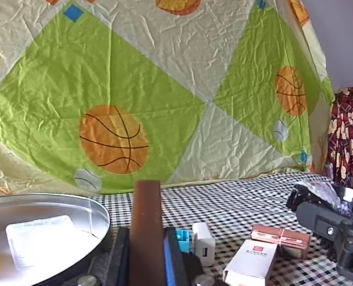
Q: Is the basketball-print sheet at (93, 68) nearer than 14 in to the camera or not?
A: no
Q: Is the spot at (5, 264) nearer than 14 in to the camera or not?
A: yes
Q: Is the checked desk at (253, 196) nearer than 50 in to the camera or not?
A: yes
Q: Is the white charger plug at (203, 244) nearer than 6 in to the camera or not?
A: no
Q: Is the white carton at (251, 267) nearer than 13 in to the camera or not?
A: yes
